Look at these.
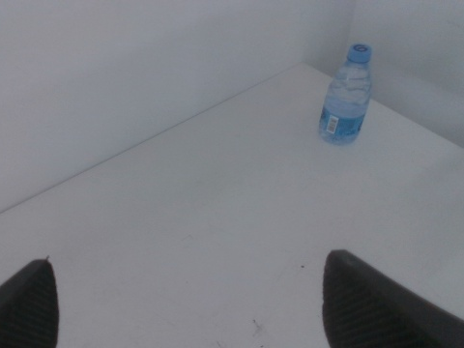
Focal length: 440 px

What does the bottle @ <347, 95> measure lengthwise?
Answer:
Around 15.6 centimetres, longest side.
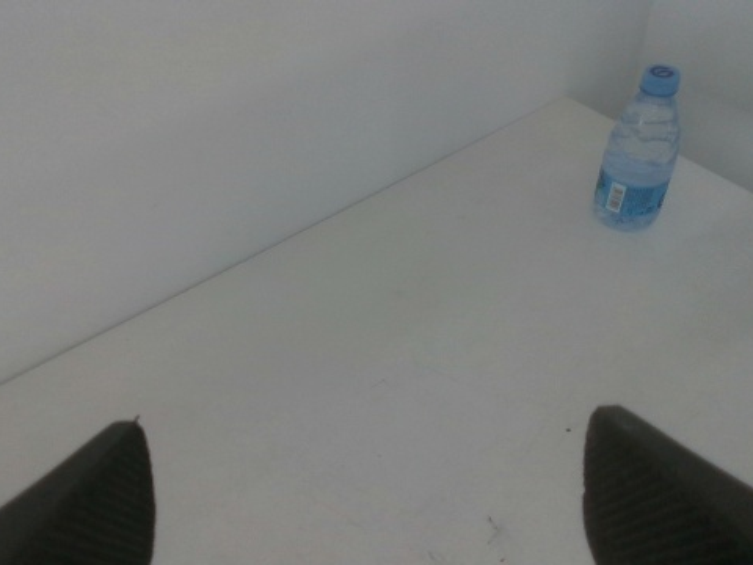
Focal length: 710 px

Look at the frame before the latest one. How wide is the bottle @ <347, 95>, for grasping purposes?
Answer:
About 6.3 centimetres across.
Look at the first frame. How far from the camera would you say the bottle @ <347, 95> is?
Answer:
Roughly 64.6 centimetres from the viewpoint.
